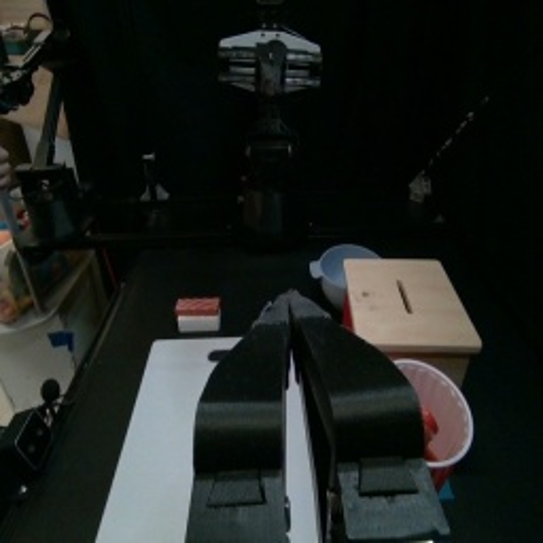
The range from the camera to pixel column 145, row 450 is 17 in.
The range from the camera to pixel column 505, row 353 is 21 in.
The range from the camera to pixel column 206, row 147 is 34 in.
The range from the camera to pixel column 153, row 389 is 19 in.
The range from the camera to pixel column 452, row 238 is 32 in.
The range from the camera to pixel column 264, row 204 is 29 in.
